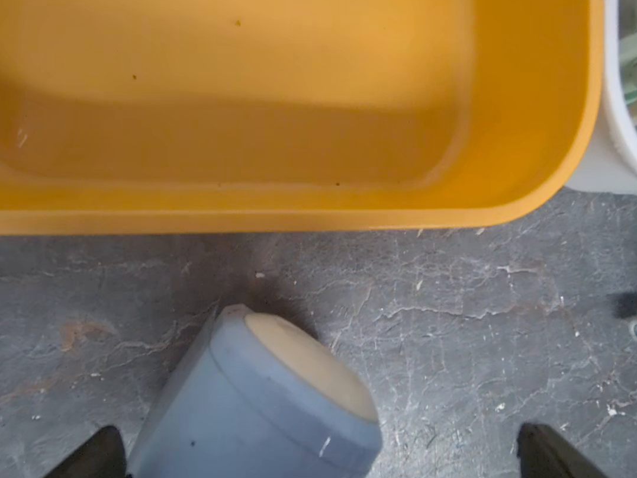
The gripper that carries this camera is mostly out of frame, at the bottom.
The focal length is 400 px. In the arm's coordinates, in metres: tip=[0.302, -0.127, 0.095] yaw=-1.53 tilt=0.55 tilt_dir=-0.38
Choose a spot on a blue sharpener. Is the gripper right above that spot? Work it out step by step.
Blue sharpener: pixel (236, 466)
Where the gripper would land: (316, 452)
Gap right in the picture: about -0.019 m
Gap up in the picture: about 0.001 m
Picture right, in the arm's axes = (cos(yaw), sin(yaw)) = (cos(-1.53), sin(-1.53)) = (0.041, -0.999)
Picture up, in the arm's axes = (-sin(yaw), cos(yaw)) = (0.999, 0.041)
Move = gap right * picture right + gap up * picture up = -0.019 * (0.041, -0.999) + 0.001 * (0.999, 0.041) = (0.000, 0.019) m
New position = tip + move = (0.302, -0.127) + (0.000, 0.019) = (0.302, -0.108) m
Distance to move = sqrt(0.000^2 + 0.019^2) = 0.019 m
Lined up (within 0.02 m)? 0.019 < 0.02, so yes
